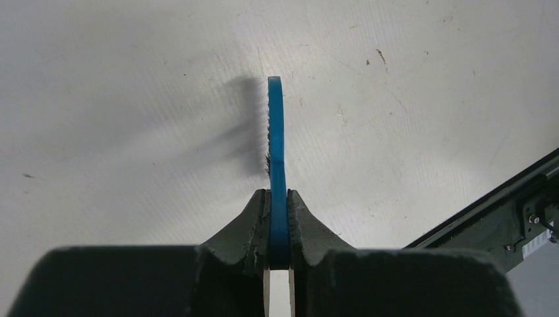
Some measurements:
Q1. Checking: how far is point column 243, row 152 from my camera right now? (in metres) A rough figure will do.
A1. 0.26 m

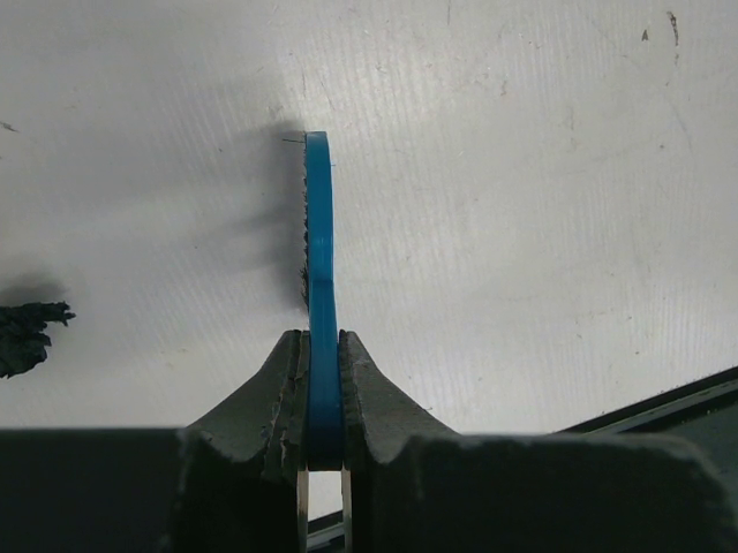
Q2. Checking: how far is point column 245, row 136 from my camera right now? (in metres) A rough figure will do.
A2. 0.23 m

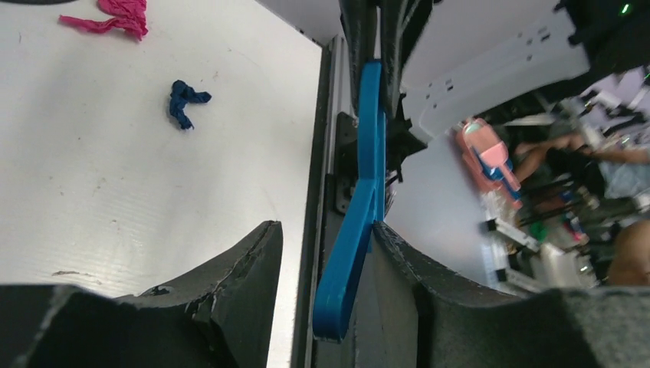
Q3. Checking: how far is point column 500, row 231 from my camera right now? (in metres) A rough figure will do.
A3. 0.86 m

